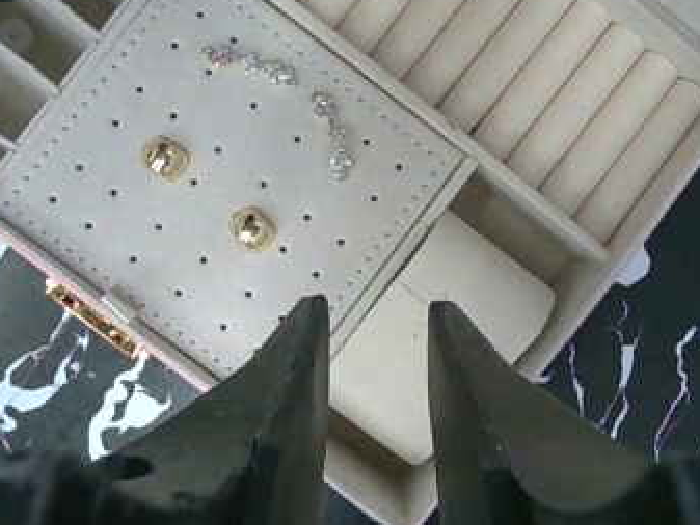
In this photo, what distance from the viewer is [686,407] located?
325 millimetres

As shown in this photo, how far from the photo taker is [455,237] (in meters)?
0.240

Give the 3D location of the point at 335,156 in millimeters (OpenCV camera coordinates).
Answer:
(-4, -31, 240)

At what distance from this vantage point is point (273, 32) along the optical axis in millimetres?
238

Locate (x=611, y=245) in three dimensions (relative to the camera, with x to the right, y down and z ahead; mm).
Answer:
(80, -5, 246)

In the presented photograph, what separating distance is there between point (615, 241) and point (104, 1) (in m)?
0.173

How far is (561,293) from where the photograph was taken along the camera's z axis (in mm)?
249

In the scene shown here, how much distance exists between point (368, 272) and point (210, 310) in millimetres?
47

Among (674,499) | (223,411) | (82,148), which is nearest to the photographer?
(674,499)

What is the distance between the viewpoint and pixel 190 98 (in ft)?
0.779

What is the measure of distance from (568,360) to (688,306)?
0.175ft

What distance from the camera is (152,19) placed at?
0.772 ft

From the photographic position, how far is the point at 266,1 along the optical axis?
23.9cm

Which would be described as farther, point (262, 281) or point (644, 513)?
point (262, 281)

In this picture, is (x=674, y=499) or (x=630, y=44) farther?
(x=630, y=44)

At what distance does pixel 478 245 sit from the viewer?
0.791 ft

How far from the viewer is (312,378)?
124 mm

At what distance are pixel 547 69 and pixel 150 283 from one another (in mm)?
136

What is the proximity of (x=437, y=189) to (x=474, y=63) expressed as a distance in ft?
0.138

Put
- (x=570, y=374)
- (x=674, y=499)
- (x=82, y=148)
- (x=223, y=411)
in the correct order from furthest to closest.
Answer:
(x=570, y=374) → (x=82, y=148) → (x=223, y=411) → (x=674, y=499)

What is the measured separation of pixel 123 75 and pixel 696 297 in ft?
0.761

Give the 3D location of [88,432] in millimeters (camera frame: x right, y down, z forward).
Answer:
(-101, 66, 325)

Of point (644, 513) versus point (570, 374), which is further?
point (570, 374)
